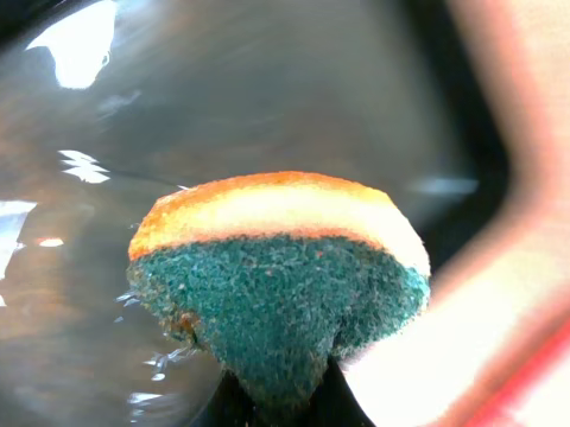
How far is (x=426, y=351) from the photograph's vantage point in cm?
24.0

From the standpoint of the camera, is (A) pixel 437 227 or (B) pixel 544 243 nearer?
(A) pixel 437 227

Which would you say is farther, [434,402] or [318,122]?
[434,402]

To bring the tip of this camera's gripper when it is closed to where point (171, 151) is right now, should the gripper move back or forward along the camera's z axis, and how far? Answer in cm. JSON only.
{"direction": "forward", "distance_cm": 7.0}

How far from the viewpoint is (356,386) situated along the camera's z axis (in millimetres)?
227

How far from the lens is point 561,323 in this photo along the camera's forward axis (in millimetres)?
279

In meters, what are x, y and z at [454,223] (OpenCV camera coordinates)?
(0.100, 0.006, 0.227)

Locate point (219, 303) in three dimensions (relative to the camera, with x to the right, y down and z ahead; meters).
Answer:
(-0.011, 0.016, 0.067)

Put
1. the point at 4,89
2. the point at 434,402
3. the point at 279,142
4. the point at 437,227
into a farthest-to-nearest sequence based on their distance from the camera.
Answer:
1. the point at 434,402
2. the point at 437,227
3. the point at 279,142
4. the point at 4,89

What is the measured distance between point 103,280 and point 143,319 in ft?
0.083

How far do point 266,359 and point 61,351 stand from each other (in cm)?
14.0

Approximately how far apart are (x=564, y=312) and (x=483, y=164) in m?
0.144

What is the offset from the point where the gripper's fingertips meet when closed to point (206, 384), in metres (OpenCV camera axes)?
(-0.039, 0.052, 0.097)

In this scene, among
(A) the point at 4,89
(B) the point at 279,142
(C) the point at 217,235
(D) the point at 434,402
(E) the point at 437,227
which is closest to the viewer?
(C) the point at 217,235

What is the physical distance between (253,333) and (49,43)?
14.1 centimetres

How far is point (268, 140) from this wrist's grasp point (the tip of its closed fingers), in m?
0.107

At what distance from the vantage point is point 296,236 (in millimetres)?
64

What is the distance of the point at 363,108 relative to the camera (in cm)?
19.1

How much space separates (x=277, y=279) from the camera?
2.55 inches

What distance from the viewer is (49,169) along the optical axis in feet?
0.496

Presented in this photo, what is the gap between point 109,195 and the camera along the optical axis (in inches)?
6.32

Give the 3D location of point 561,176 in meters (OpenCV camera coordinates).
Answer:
(0.180, -0.024, 0.250)

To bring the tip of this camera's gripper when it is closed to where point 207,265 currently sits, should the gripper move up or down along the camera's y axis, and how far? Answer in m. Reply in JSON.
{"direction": "up", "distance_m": 0.025}

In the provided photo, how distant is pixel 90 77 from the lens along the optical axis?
0.491 ft

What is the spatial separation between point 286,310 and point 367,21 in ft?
0.538

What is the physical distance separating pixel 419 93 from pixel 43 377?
224 mm
